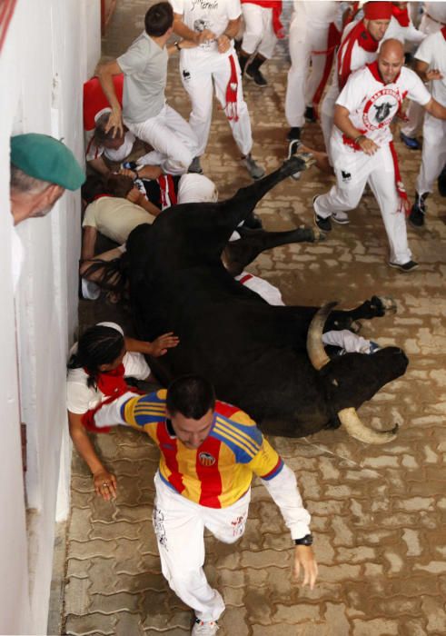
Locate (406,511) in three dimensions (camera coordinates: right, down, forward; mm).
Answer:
(1051, 1105, 4793)

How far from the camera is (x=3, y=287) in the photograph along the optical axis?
7.31 feet

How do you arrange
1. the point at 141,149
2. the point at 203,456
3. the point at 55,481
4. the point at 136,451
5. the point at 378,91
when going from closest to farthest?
the point at 203,456
the point at 55,481
the point at 136,451
the point at 378,91
the point at 141,149

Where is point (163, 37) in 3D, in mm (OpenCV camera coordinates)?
(-439, -2053, 6133)

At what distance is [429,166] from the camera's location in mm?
6949

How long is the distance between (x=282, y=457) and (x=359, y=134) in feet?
8.19

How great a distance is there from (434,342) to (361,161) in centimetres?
146

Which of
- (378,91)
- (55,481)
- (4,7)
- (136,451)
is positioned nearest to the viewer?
(4,7)

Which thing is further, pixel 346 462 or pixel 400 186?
pixel 400 186

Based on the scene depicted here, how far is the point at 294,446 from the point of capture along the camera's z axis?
5.10 metres

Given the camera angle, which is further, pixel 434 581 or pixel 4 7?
pixel 434 581

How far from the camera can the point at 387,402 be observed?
5430mm

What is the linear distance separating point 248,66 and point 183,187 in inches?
148

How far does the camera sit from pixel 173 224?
5453 mm

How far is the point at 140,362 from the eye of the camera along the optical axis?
201 inches

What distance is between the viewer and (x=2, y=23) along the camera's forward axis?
2.12 metres

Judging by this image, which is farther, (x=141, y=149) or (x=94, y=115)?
(x=141, y=149)

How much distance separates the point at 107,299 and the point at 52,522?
2.11m

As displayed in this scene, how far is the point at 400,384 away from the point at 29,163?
12.3ft

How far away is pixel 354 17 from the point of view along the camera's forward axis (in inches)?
305

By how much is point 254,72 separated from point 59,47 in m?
5.40

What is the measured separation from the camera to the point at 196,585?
388 cm

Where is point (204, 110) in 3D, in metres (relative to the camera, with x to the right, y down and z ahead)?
(-0.15, -1.76, 7.11)
